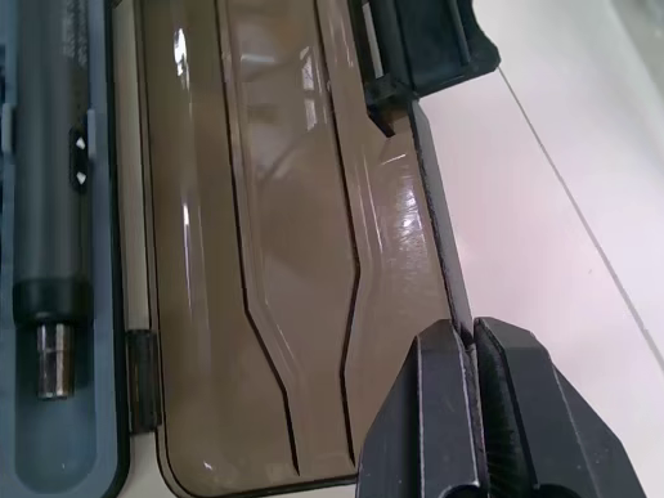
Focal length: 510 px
The estimated length of the hinge at pixel (143, 341) is 2.7 centimetres.
The real-world distance between the lid at pixel (337, 219) and the hinge at pixel (143, 341) is approximately 6.2 centimetres.
